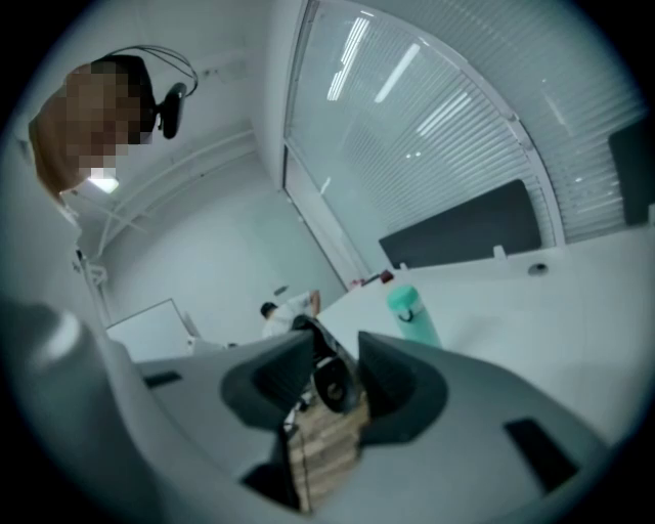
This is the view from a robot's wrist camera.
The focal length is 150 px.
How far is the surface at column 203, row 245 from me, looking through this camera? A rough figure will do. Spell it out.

Seven feet

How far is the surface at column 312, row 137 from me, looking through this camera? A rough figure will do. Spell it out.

Three feet

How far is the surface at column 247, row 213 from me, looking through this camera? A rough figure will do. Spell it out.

Seven feet

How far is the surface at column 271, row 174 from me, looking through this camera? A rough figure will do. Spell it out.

Eight feet

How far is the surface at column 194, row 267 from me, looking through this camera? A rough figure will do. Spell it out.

Seven feet

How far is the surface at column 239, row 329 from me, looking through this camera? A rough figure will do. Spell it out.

Seven feet

